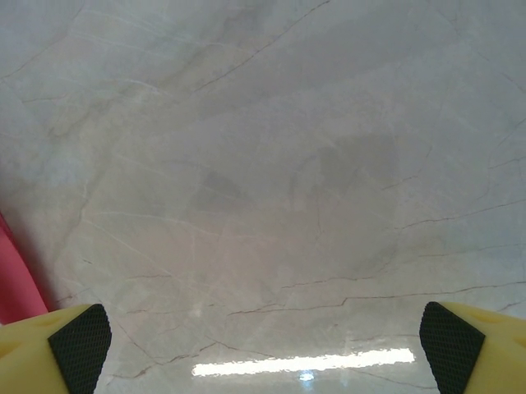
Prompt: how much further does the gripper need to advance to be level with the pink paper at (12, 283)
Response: Roughly 6.6 centimeters.

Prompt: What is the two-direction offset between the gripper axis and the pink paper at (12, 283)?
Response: Move 13.5 centimeters left and 4.5 centimeters down.

